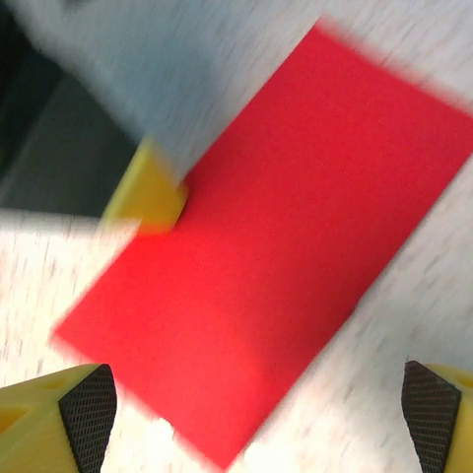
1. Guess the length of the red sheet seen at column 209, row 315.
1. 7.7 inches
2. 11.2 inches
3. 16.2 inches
1
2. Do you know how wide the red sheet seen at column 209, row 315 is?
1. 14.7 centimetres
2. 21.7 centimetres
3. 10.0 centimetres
3
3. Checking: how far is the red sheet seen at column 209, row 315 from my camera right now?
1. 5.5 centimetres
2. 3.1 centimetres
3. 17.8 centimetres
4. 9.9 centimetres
3
